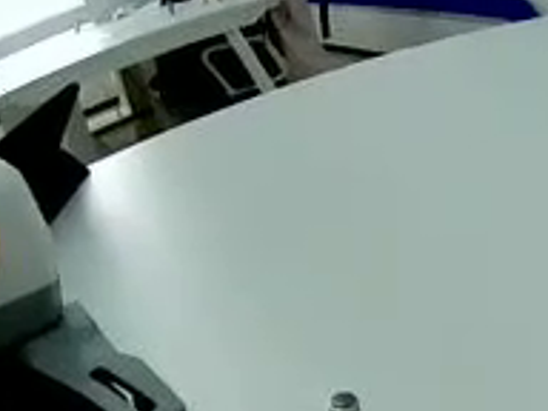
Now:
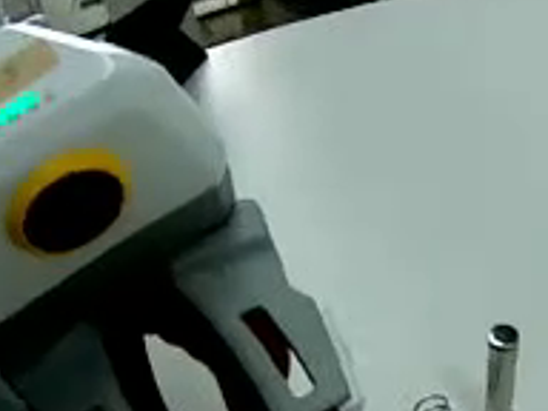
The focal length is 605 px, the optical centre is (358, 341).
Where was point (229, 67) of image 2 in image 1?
[112, 179]
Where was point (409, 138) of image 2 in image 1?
[274, 229]
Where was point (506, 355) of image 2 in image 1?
out of view
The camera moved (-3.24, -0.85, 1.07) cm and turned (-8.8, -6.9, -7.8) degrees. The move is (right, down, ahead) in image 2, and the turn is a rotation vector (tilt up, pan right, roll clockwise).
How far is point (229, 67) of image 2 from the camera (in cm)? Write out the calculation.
Same point in image 1: (112, 179)
Lens distortion: too large to triangulate
Depth ≈ 62.3 cm
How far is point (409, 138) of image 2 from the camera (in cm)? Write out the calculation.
Same point in image 1: (274, 229)
Lens distortion: too large to triangulate
Depth ≈ 44.1 cm
